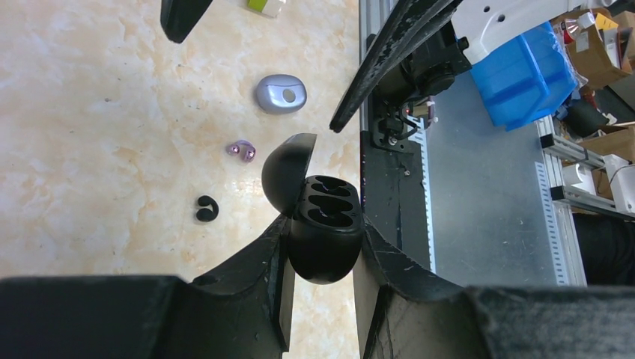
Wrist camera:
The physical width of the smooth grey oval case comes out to 2.5 in.
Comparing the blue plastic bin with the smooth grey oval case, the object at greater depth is the blue plastic bin.
